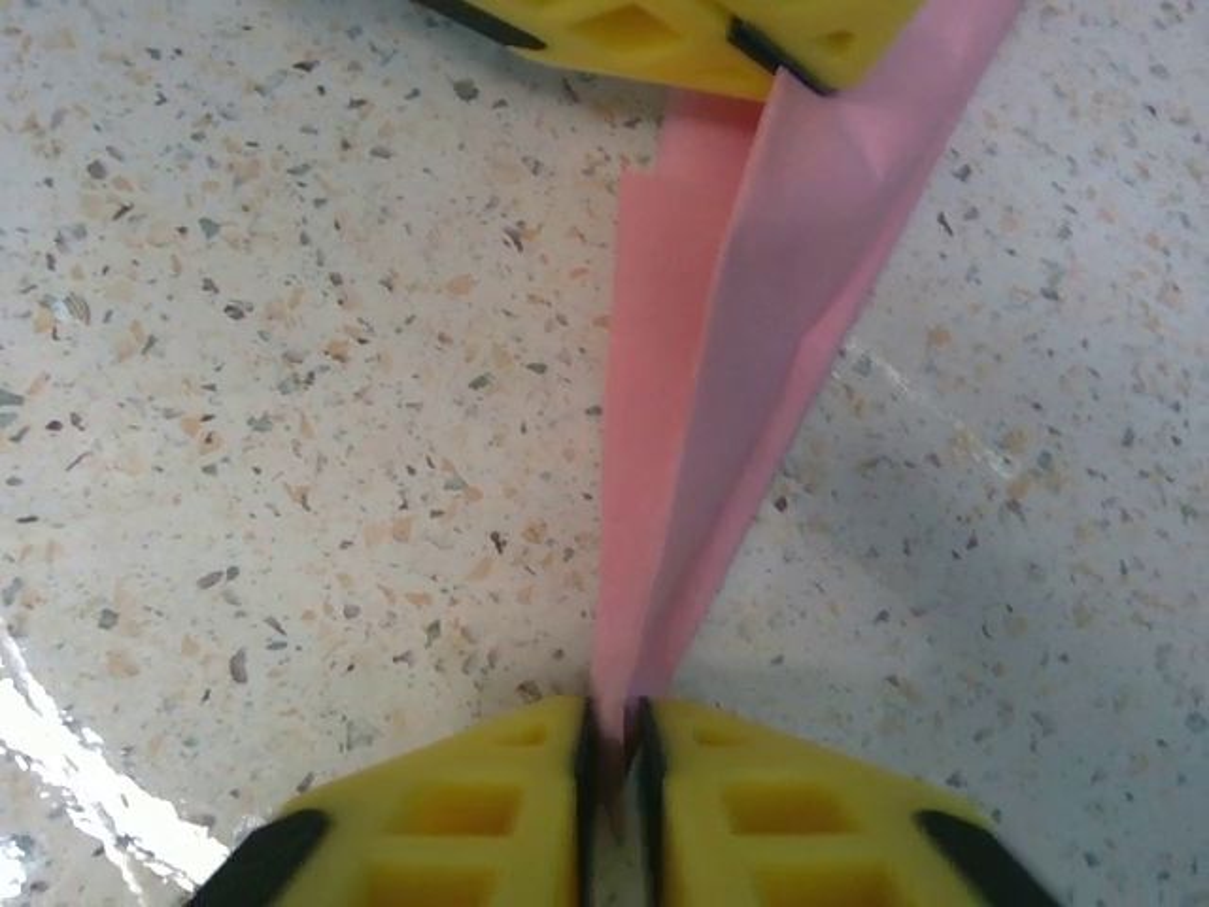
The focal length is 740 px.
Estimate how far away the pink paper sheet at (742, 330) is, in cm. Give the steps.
Actual size ≈ 3.6 cm
Edge pixels: (616, 265), (826, 374)
Apparent size = √((826 - 616)² + (374 - 265)²) = 237 px
Depth = focal length × actual size / apparent size = 740 × 3.6 / 237 = 11.2 cm
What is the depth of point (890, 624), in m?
0.107
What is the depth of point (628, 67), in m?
0.089
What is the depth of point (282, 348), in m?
0.100
